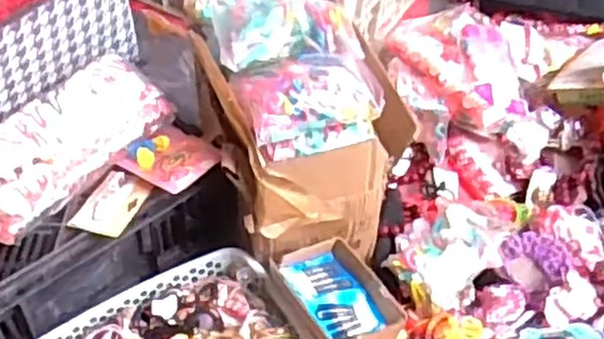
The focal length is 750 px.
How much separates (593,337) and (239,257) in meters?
0.412

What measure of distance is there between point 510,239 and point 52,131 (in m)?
0.573

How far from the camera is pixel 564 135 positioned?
43.93 inches

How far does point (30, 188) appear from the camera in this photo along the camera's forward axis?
720mm

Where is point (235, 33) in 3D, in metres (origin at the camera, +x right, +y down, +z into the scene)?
(-0.069, -0.139, 0.769)

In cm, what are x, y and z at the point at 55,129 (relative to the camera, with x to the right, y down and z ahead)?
(-24.8, -4.0, 75.1)

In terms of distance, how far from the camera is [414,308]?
0.908 m

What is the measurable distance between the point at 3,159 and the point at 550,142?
0.769 m

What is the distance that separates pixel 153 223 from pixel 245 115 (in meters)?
0.185

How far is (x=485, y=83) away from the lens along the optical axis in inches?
41.56

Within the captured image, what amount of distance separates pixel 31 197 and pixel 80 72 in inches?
6.38

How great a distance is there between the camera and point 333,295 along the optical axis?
2.662 feet

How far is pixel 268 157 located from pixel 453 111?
416 millimetres

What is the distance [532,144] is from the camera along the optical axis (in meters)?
1.093

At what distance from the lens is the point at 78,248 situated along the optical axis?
75.7 cm

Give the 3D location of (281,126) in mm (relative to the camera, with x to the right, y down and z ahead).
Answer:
(-21, -43, 743)

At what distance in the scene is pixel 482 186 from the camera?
3.484 feet

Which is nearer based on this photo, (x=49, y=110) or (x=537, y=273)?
(x=49, y=110)

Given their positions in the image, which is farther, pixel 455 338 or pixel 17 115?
pixel 455 338

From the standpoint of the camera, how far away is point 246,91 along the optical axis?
0.755 meters
